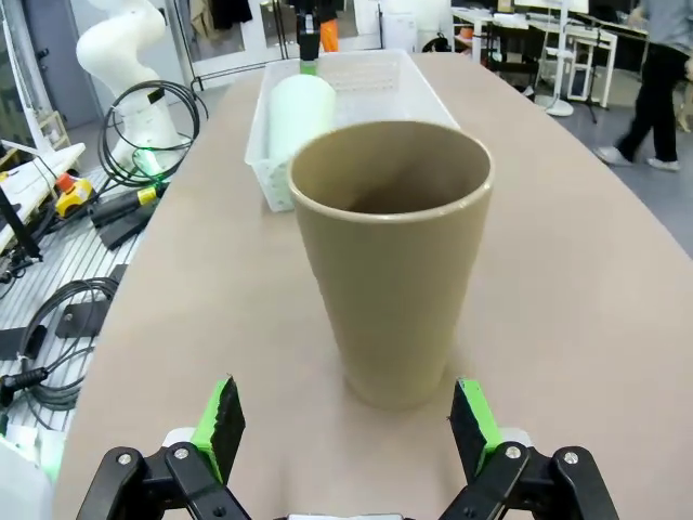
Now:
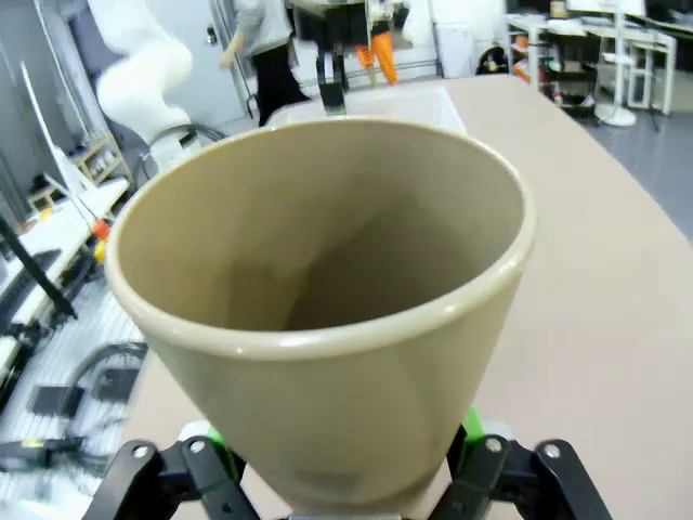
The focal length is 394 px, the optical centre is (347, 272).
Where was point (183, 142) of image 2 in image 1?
[151, 97]
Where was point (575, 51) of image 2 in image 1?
[518, 44]
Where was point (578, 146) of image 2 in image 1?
[515, 104]
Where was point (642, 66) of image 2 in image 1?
[584, 61]
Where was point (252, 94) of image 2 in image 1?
[196, 76]
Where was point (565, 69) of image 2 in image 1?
[507, 61]
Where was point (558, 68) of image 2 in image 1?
[500, 59]
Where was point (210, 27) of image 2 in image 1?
[161, 7]
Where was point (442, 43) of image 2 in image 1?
[387, 33]
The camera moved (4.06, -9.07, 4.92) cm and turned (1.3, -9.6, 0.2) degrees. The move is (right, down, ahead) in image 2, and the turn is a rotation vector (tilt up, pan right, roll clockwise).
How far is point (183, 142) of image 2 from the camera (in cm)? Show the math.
Same point in image 1: (151, 97)
Lens distortion: too large to triangulate
Estimated depth ≈ 74.7 cm
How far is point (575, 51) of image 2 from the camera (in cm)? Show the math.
Same point in image 1: (518, 44)
Lens distortion: too large to triangulate
Estimated depth ≈ 209.6 cm
